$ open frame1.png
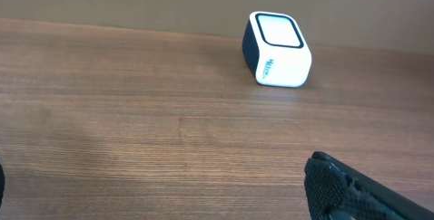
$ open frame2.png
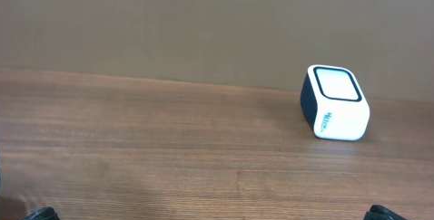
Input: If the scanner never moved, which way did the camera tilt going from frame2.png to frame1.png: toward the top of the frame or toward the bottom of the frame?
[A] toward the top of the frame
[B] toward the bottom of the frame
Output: [B] toward the bottom of the frame
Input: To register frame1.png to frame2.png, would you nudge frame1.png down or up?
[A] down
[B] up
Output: [A] down
